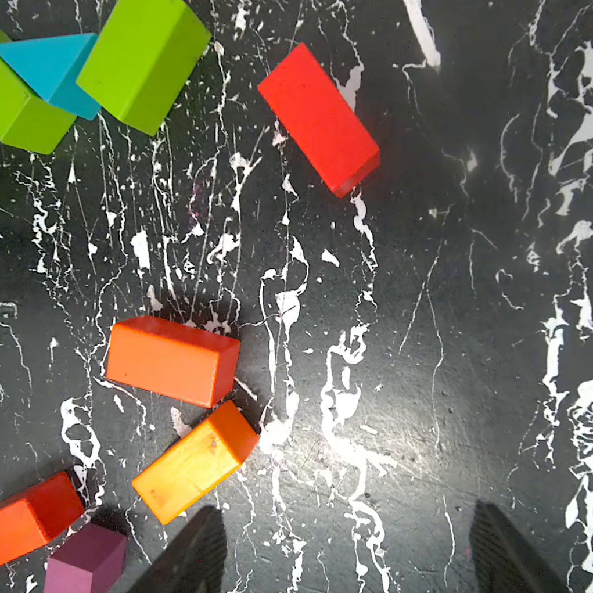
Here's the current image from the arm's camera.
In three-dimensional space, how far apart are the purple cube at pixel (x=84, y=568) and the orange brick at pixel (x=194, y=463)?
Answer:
3.8 inches.
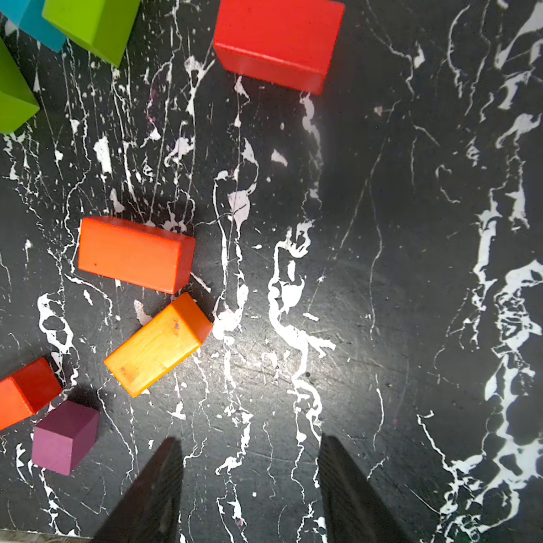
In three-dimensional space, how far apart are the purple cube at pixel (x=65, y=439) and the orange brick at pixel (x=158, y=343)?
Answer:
3.9 inches.
